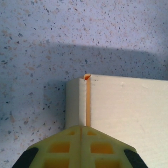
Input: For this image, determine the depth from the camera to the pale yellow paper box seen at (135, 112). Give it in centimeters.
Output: 11.9 centimeters
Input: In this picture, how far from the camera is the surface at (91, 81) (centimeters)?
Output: 10.2 centimeters
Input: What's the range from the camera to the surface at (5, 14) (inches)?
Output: 4.1 inches
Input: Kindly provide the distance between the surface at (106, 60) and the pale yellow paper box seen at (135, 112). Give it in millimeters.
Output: 71 millimeters
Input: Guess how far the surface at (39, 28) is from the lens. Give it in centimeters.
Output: 12.0 centimeters
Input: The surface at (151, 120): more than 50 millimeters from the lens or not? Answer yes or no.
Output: yes
